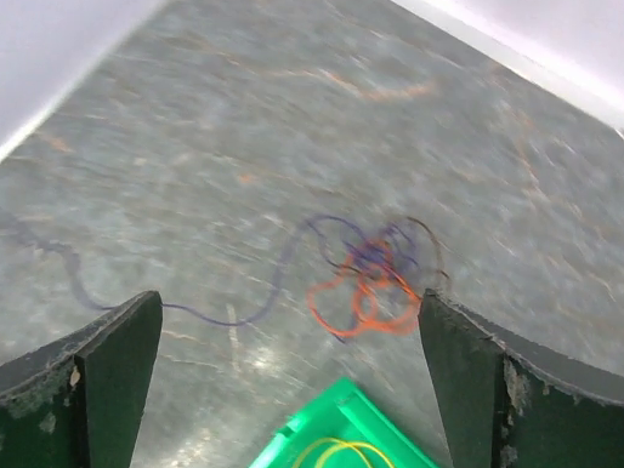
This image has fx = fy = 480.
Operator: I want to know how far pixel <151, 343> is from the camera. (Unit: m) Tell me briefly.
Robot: Approximately 0.137 meters.
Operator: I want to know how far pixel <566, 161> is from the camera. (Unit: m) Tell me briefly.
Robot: Approximately 0.453 meters.
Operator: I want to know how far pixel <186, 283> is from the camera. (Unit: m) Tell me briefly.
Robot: Approximately 0.469 meters.
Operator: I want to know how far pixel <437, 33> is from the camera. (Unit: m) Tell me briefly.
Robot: Approximately 0.522 meters.
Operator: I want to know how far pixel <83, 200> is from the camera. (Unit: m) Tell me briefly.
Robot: Approximately 0.521 meters.
